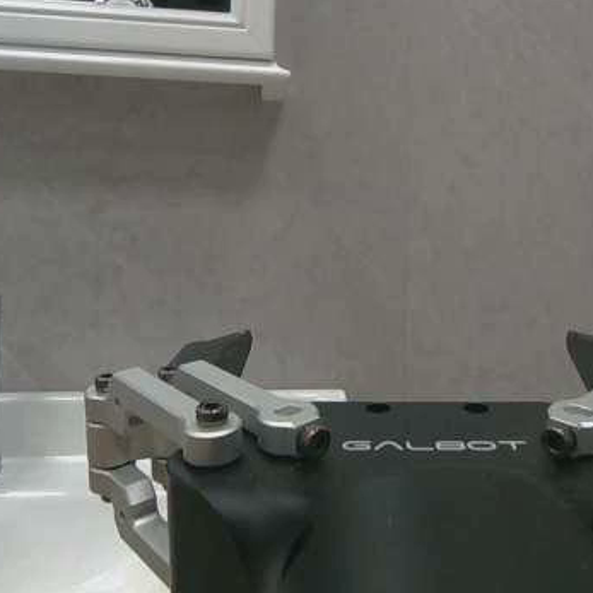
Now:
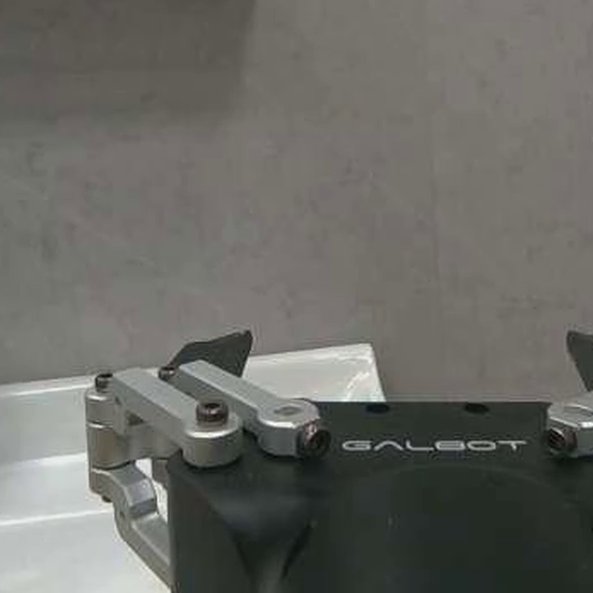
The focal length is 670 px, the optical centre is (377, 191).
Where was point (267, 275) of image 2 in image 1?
[266, 325]
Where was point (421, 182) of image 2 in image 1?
[397, 261]
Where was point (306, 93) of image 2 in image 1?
[313, 183]
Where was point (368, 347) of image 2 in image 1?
[342, 392]
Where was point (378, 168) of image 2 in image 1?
[364, 247]
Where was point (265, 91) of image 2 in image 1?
[281, 178]
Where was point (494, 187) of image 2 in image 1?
[456, 271]
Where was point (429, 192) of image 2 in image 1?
[403, 270]
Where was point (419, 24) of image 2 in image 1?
[405, 139]
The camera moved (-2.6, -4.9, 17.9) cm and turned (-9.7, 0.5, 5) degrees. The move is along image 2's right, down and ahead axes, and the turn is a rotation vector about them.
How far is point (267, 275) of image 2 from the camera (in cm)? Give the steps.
Match in image 1: (266, 325)
Lens distortion: small
Corrected for the turn = (266, 325) rotated by (9.7, -0.5, -5) degrees = (269, 219)
Parallax in y = 219 − 275 = -56 px
Pixels from centre = 219 − 191 = 28 px
Depth = (focal length × move down − pixels from centre × move ahead) ÷ parallax = (670 × (-4.9) − 28 × 17.9) ÷ (-56) = (-3283 − 501.2) ÷ (-56) = -3784.2 ÷ (-56) = 67.6 cm
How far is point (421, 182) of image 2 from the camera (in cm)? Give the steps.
Match in image 1: (397, 261)
Lens distortion: small
Corrected for the turn = (397, 261) rotated by (9.7, -0.5, -5) degrees = (392, 146)
Parallax in y = 146 − 182 = -36 px
Pixels from centre = 146 − 191 = -45 px
Depth = (focal length × move down − pixels from centre × move ahead) ÷ parallax = (670 × (-4.9) − (-45) × 17.9) ÷ (-36) = (-3283 − (-805.5)) ÷ (-36) = -2477.5 ÷ (-36) = 68.8 cm
